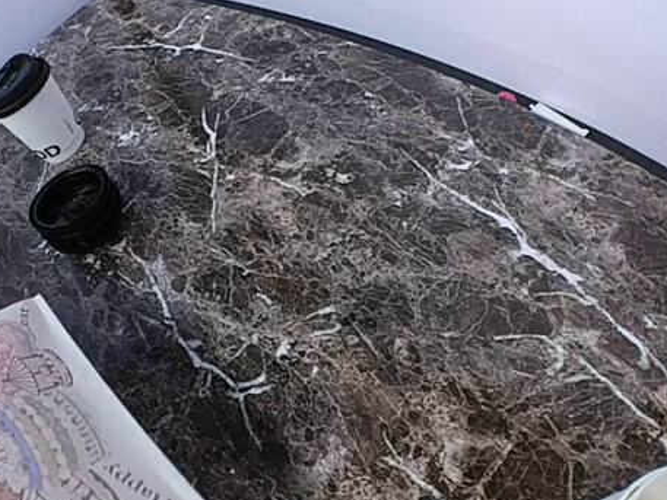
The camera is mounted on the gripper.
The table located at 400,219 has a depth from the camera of 417 millimetres.
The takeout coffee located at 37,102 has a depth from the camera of 453 millimetres.
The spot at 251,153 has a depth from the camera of 481 millimetres.
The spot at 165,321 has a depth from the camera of 402 millimetres.
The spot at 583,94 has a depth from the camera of 435 millimetres.
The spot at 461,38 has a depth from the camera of 485 millimetres.
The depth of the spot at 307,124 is 488 millimetres.
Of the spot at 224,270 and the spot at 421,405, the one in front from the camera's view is the spot at 421,405.
